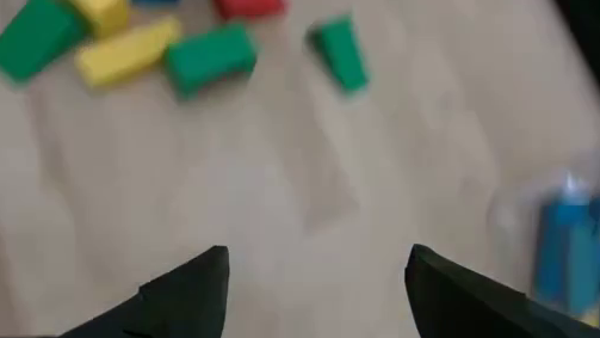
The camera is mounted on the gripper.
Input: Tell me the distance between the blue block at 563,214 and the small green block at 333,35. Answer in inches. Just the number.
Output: 9.7
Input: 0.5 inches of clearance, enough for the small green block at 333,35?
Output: Nope
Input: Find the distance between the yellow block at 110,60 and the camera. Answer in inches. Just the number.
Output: 10.4
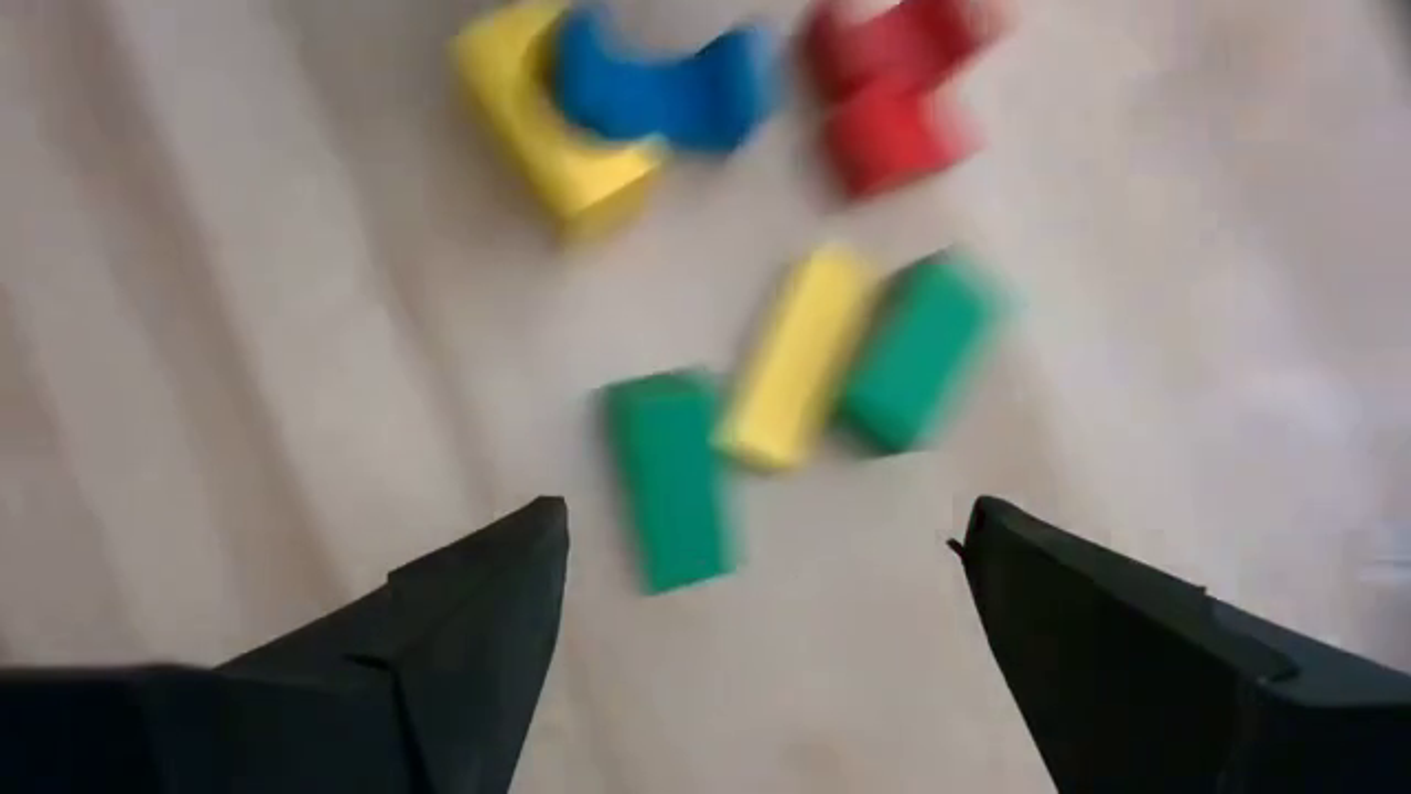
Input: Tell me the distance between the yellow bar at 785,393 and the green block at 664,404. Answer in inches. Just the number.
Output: 1.5
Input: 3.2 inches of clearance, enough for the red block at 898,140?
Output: Yep
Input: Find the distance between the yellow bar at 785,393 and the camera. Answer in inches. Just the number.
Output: 8.5
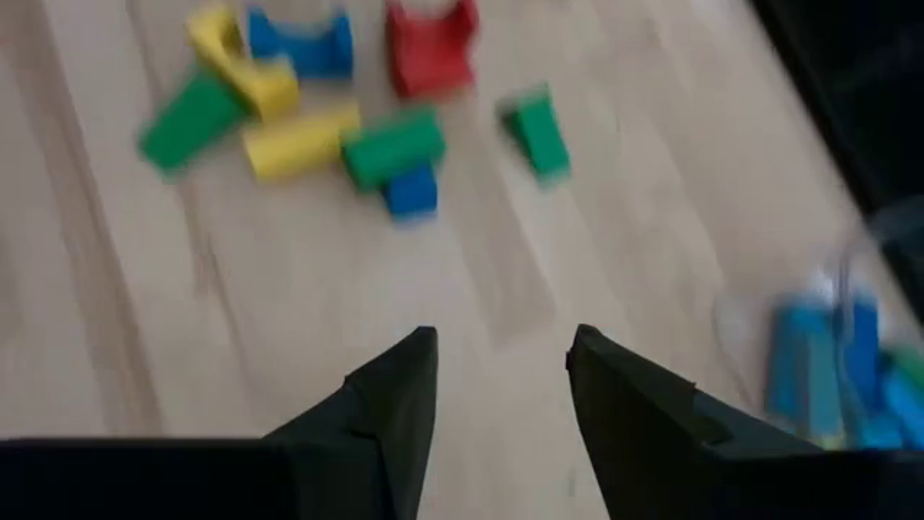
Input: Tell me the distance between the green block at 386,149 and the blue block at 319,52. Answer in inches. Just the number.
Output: 3.4
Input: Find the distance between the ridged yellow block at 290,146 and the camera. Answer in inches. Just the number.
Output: 11.1
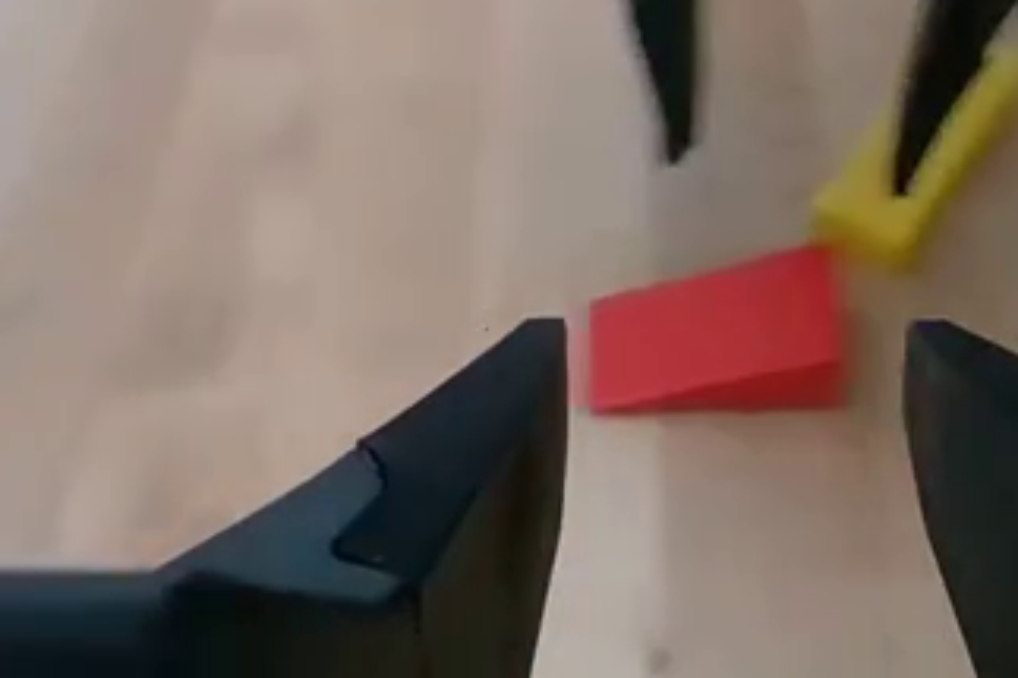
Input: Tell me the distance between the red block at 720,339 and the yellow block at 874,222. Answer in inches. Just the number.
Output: 1.9
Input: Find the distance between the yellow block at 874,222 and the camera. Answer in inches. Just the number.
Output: 9.6
